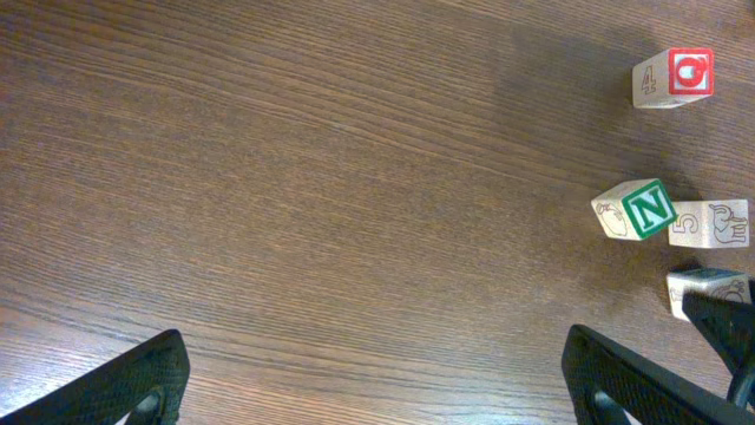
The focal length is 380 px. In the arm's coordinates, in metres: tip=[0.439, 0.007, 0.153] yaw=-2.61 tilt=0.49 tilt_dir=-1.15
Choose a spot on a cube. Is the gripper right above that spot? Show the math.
Cube: at (632, 208)
Spot straight below the gripper: (362, 272)
Gap right in the image ≈ 0.168 m
Gap up in the image ≈ 0.044 m
Image right, in the arm's axes = (cos(yaw), sin(yaw)) = (cos(-2.61), sin(-2.61)) = (-0.862, -0.507)
Image up, in the arm's axes = (-sin(yaw), cos(yaw)) = (0.507, -0.862)
Move = gap right * image right + gap up * image up = 0.168 * (-0.862, -0.507) + 0.044 * (0.507, -0.862) = (-0.123, -0.123) m
Target = tip + move = (0.439, 0.007) + (-0.123, -0.123) = (0.316, -0.116) m
Length of the move = sqrt((-0.123)^2 + (-0.123)^2) = 0.174 m
Lined up (within 0.02 m)? 0.174 >= 0.02, so no
